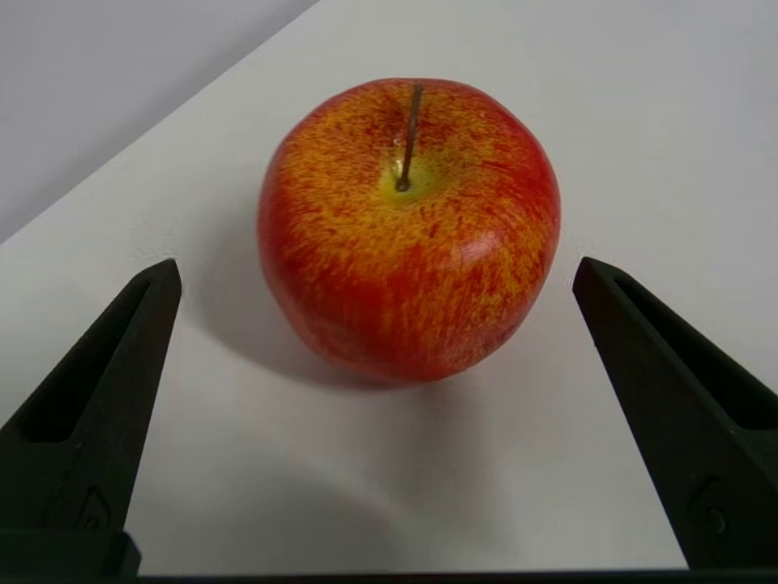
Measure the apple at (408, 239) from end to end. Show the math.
True size ≈ 7.9 cm
Edge pixels: (408, 79), (408, 381)
Size in the image = 381 − 79 = 302 px
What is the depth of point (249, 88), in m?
0.260
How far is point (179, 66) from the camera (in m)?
0.260
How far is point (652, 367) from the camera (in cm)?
9.1
